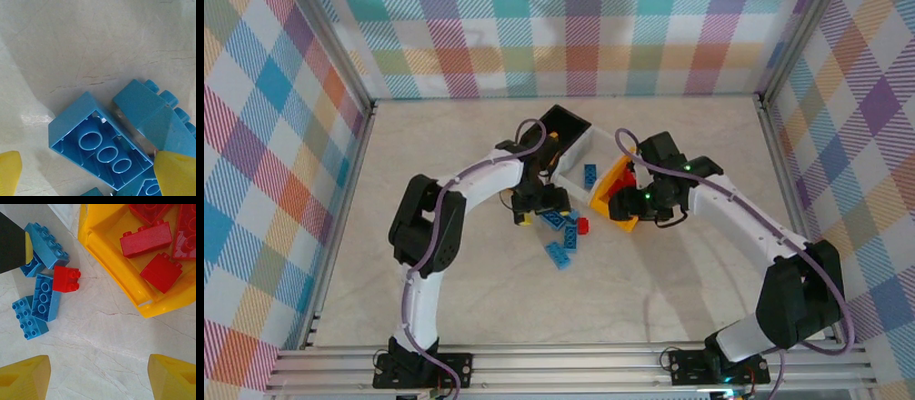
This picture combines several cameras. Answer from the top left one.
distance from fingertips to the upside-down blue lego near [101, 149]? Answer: 0.4 in
